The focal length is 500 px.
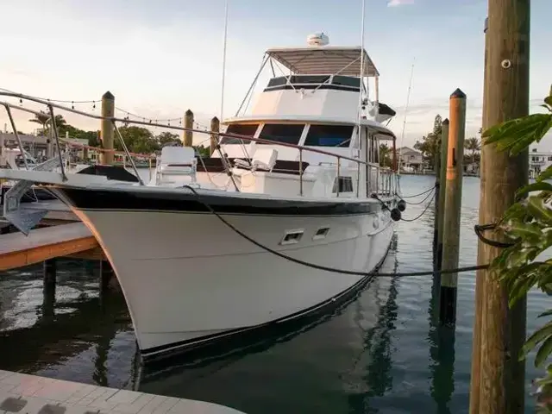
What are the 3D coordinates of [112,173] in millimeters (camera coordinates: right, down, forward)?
(-1899, -386, 5789)

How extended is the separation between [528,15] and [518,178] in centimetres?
94

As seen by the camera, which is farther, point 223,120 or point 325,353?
point 223,120

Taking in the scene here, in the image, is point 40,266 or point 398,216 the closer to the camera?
point 398,216

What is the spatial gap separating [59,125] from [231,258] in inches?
1935

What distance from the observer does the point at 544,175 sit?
65.5 inches

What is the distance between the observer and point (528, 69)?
2865mm

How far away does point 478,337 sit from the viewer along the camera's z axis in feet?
10.2

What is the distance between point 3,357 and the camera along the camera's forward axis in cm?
659

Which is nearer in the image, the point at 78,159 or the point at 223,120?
the point at 223,120

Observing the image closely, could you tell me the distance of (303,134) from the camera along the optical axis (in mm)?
9031

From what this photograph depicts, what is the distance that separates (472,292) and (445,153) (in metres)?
3.76

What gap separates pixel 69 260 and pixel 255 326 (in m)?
7.66

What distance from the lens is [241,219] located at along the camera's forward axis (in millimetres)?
6113

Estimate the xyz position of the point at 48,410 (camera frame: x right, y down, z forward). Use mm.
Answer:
(-1831, 1644, 4016)

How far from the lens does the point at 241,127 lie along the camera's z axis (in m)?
9.78

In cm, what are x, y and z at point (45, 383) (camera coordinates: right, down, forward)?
(-211, 161, 456)

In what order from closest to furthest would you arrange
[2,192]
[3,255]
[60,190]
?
1. [60,190]
2. [3,255]
3. [2,192]

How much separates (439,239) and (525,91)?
10.8m

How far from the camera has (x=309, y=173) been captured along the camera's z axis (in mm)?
7680

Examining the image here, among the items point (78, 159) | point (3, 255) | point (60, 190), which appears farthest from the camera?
point (78, 159)

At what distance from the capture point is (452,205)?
841 centimetres

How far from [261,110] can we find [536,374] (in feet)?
23.0
